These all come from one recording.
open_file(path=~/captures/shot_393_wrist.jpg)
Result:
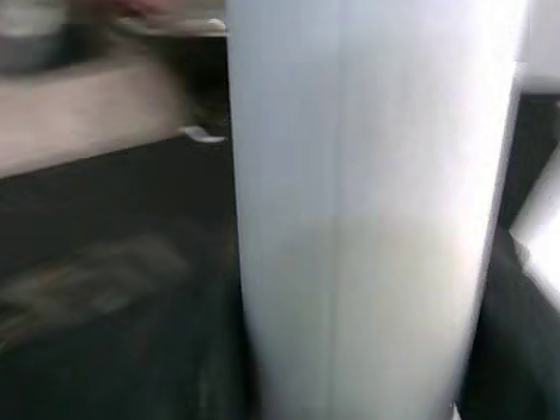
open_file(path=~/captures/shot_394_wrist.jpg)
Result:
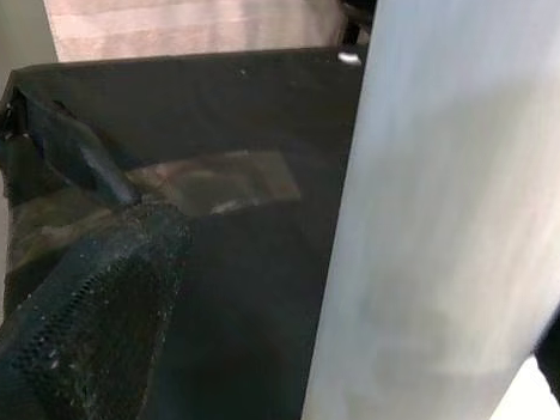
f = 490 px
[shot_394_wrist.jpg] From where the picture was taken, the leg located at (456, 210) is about 5.3 centimetres away.
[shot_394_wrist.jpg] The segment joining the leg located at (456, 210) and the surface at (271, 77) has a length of 41.3 centimetres.
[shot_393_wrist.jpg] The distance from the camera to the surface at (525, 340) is 6.2 centimetres.
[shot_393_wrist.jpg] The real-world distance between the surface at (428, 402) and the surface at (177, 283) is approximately 4.1 centimetres.
